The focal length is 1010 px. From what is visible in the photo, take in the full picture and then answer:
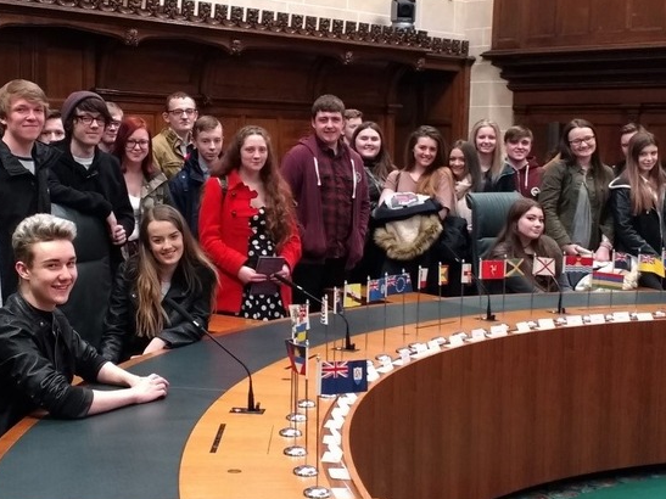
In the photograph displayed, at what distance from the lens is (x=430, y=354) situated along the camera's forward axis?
367 cm

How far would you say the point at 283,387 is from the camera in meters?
3.13

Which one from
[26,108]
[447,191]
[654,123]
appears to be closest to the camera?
[26,108]

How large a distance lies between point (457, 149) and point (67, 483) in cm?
531

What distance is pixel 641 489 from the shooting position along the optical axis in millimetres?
4651

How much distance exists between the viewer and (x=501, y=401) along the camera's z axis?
418cm

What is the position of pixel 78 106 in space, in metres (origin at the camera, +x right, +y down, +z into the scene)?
(-1.13, -0.63, 4.40)

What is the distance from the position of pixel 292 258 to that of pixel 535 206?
130cm

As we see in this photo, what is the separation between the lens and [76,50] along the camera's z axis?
8.38 m

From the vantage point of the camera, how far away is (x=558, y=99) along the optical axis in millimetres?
11060

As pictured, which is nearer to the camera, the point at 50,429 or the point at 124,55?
the point at 50,429

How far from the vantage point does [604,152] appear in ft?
35.2

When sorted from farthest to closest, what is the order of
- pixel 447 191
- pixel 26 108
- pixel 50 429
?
pixel 447 191 → pixel 26 108 → pixel 50 429

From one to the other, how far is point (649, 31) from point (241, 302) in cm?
715

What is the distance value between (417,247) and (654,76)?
5.70 m

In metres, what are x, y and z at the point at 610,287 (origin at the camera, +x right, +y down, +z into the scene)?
(1.39, 0.19, 5.20)

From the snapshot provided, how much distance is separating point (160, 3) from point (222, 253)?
4873mm

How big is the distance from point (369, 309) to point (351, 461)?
230cm

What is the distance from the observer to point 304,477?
7.38ft

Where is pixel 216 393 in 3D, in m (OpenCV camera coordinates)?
(-0.35, 0.43, 3.02)

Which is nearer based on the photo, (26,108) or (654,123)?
(26,108)

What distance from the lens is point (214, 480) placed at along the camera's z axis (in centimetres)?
219

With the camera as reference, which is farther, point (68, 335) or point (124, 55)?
point (124, 55)
